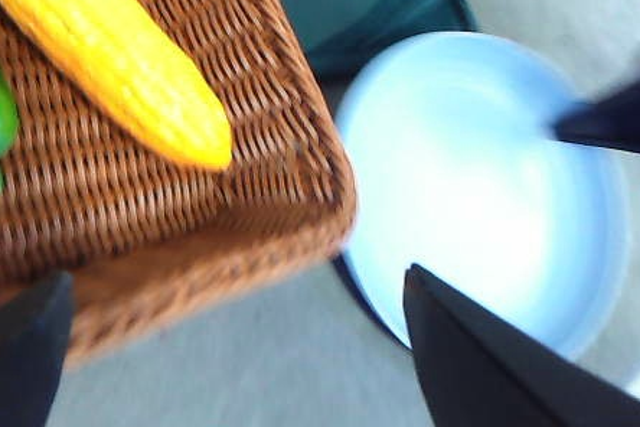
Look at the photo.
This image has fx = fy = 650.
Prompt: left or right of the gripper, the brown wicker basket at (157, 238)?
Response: For the brown wicker basket at (157, 238), it's left.

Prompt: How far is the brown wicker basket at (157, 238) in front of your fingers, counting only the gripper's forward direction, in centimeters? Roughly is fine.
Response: Still 17 cm.

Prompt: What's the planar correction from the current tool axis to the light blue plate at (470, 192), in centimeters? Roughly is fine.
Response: The gripper should go 16 cm right and 13 cm down.

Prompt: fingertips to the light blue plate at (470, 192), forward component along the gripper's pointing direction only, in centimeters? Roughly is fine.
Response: Around 30 cm to go.

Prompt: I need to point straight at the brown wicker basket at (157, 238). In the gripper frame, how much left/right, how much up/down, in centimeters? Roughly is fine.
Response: Move 4 cm left and 9 cm down.

